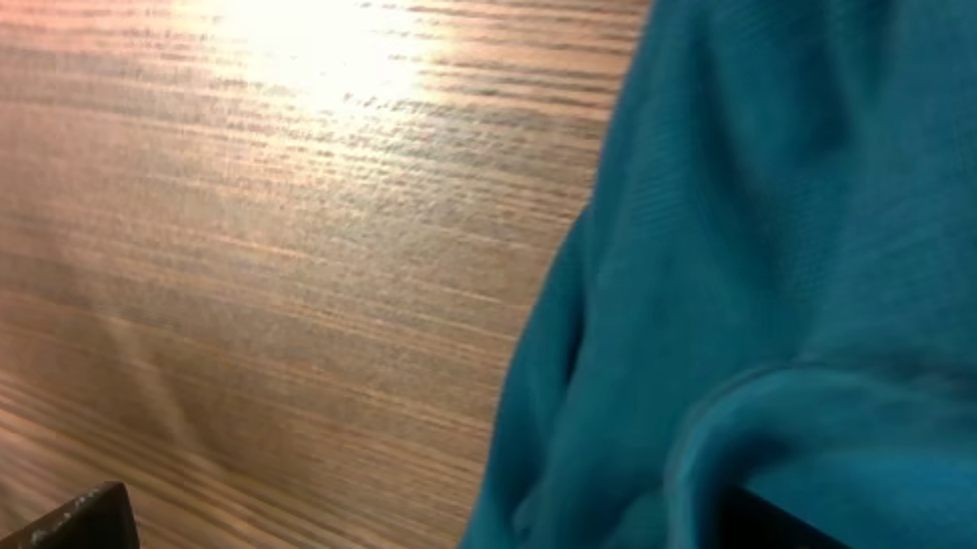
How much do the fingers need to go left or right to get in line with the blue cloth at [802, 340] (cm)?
right: 7.4 centimetres
